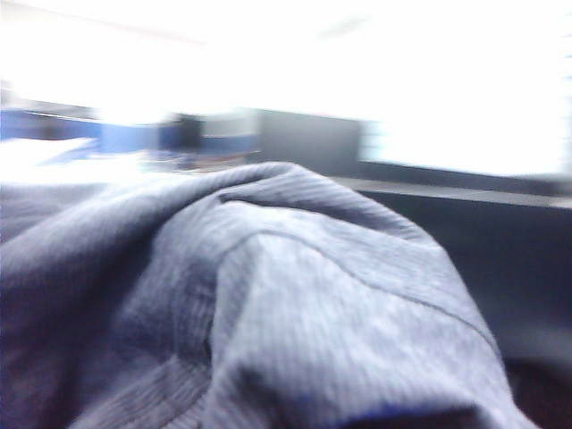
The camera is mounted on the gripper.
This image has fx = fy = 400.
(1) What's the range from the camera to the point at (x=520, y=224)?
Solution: 42.0 centimetres
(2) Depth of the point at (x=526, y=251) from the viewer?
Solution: 42.9 centimetres
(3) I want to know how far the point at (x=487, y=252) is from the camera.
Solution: 42.4 centimetres
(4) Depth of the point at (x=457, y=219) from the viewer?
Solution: 41.1 centimetres
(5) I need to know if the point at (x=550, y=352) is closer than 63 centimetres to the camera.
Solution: Yes
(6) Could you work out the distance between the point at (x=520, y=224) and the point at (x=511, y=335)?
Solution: 13.3 centimetres
